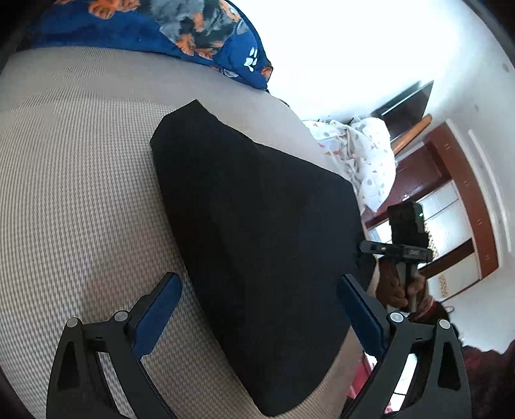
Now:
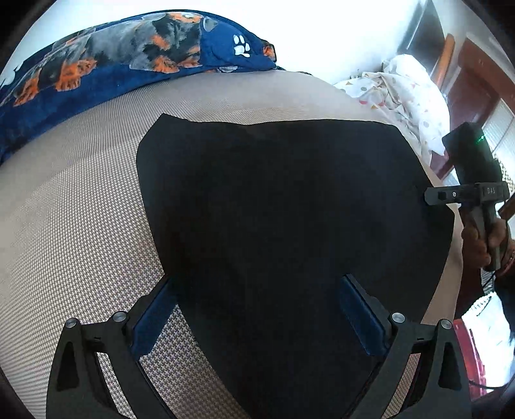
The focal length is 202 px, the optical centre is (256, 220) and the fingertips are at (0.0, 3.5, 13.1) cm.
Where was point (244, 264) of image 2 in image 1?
[243, 265]
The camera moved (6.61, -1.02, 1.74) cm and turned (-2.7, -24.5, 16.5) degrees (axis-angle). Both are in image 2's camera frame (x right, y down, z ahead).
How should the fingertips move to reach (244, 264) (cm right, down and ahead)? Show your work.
In image 1: (243, 265)
Lens distortion: small
Corrected for the turn = (243, 265) rotated by (2.7, 24.5, -16.5) degrees = (345, 247)
Parallax in x = 345 - 244 = 101 px
Pixels from centre = 345 - 256 = 89 px
Depth = (focal length * move right - pixels from centre * move ahead) / parallax = (202 * 6.61 - 89 * 1.74) / 101 = (1335.22 - 154.86) / 101 = 1180.36 / 101 = 11.7 cm
Right of the camera = (x - centre x) * depth / focal length = (244 - 256) * 11.7 / 202 = -0.7 cm
Down from the camera = (y - centre y) * depth / focal length = (264 - 220) * 11.7 / 202 = 2.5 cm
Offset = (right, down, depth) - fingertips = (-0.7, 2.5, 11.7) - (0.0, 3.5, 13.1) = (-0.7, -1.0, -1.4) cm
Is that point where the fingertips would close? maybe
